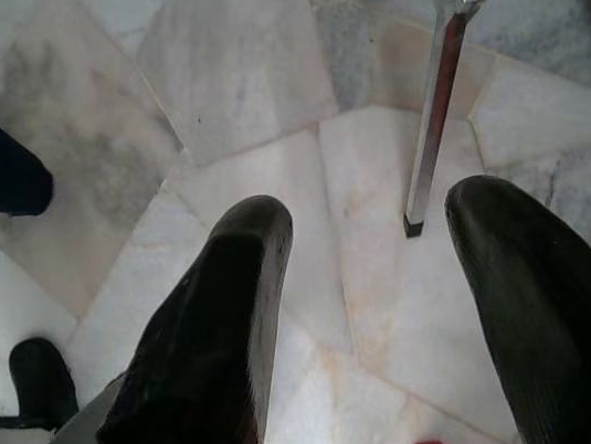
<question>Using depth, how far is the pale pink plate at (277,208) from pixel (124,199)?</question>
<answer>not in the image</answer>
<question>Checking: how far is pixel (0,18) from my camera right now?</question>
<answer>65.5 cm</answer>
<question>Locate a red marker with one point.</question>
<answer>can't see any red marker</answer>
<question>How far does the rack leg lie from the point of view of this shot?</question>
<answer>42.7 cm</answer>
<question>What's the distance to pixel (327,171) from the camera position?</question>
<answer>64.4 cm</answer>
